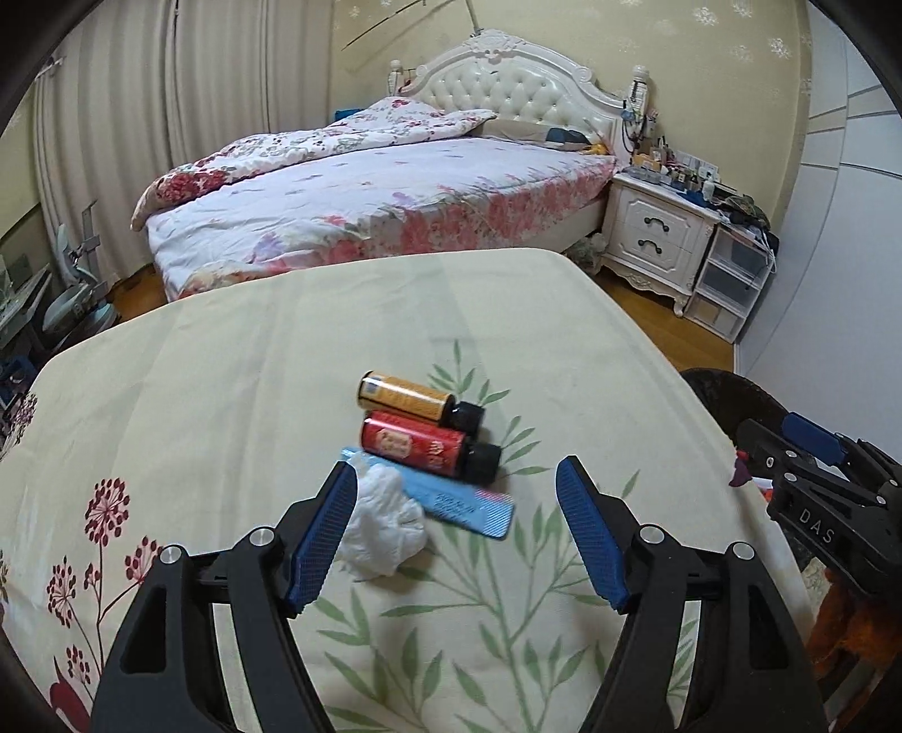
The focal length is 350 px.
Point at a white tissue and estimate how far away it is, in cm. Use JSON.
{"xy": [387, 528], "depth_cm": 12.5}
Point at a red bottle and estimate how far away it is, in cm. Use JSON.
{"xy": [443, 451], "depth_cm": 16.2}
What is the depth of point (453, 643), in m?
0.115
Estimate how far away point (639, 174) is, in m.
1.256
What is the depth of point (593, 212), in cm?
132.3
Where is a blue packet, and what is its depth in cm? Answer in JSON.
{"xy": [477, 510], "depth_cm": 15.8}
